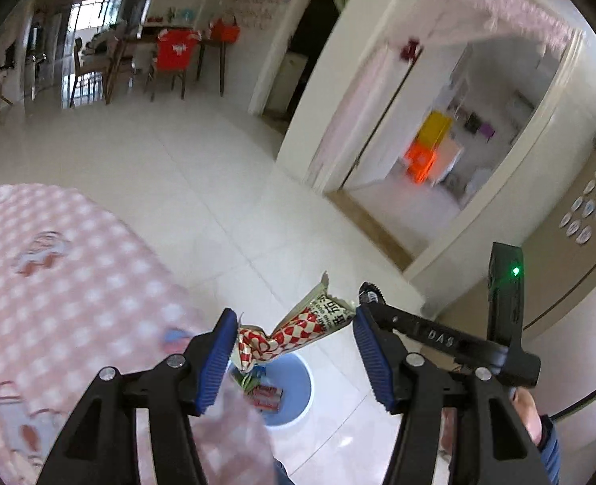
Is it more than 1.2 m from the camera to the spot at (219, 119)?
yes
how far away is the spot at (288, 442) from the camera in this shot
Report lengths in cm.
About 64.1 cm.
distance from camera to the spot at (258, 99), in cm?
236.3 cm.
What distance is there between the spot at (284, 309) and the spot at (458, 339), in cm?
Best guess: 93.7 cm.
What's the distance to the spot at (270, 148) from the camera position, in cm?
It's 202.0 cm away.
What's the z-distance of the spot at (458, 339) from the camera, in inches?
Maybe 5.0 in.
